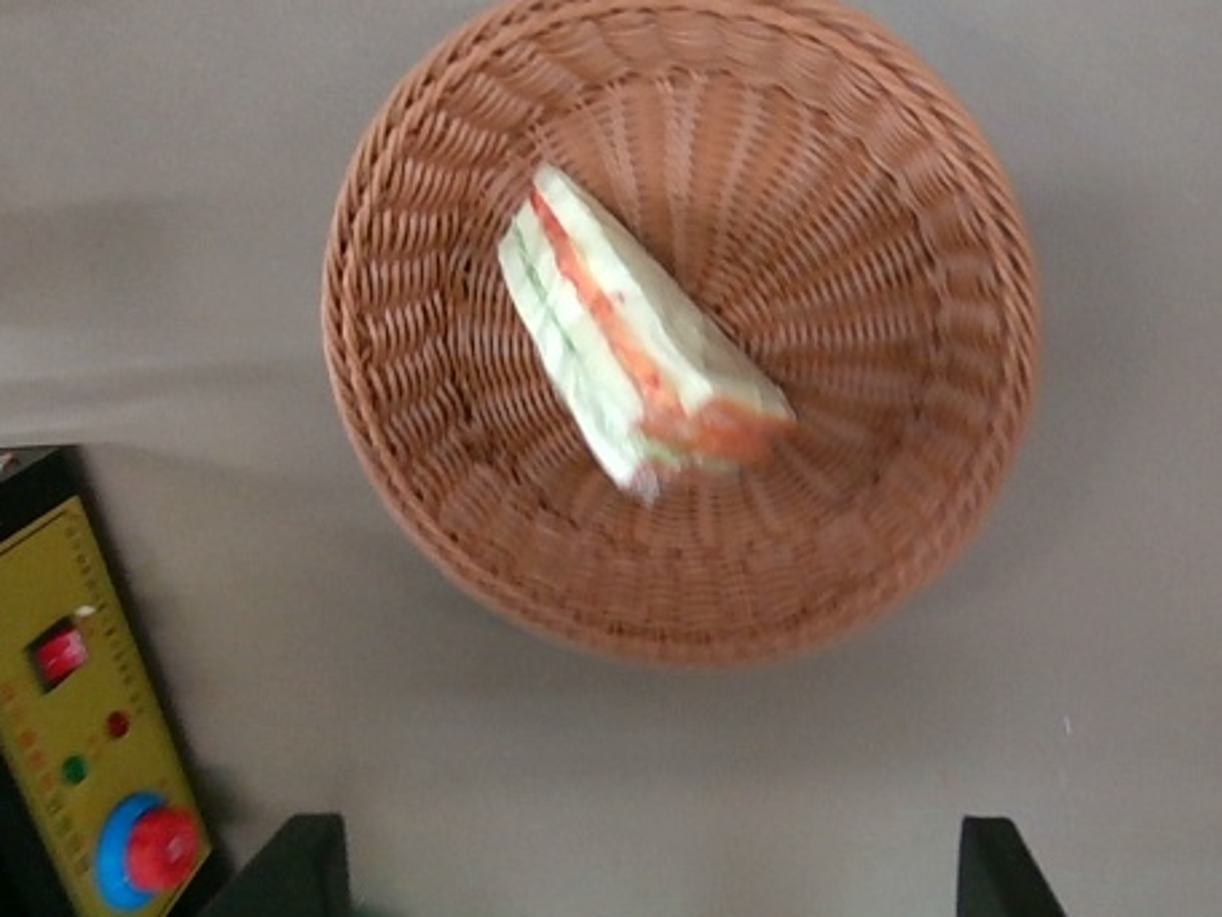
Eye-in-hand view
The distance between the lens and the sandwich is 14.6 inches.
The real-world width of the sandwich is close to 2.5 inches.
